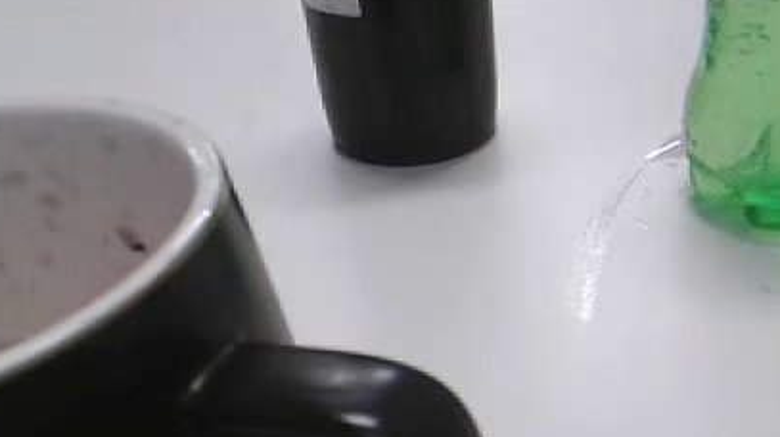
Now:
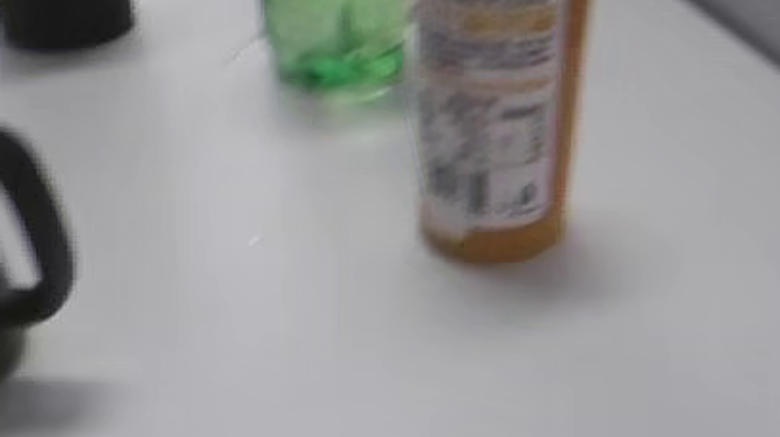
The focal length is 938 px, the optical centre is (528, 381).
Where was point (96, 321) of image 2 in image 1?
out of view
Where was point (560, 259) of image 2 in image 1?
out of view
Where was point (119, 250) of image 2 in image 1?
out of view
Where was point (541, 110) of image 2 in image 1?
out of view
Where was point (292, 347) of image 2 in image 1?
out of view
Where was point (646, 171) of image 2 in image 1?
out of view
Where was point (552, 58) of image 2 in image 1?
out of view
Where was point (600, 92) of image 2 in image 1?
out of view
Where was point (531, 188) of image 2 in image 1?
out of view
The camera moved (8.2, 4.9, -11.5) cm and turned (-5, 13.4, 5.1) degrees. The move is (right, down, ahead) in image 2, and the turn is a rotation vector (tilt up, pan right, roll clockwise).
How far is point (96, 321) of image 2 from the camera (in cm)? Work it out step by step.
In image 1: out of view, so can't triangulate
Depth ≈ 28.0 cm
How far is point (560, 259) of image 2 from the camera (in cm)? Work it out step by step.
In image 1: out of view, so can't triangulate
Depth ≈ 29.7 cm
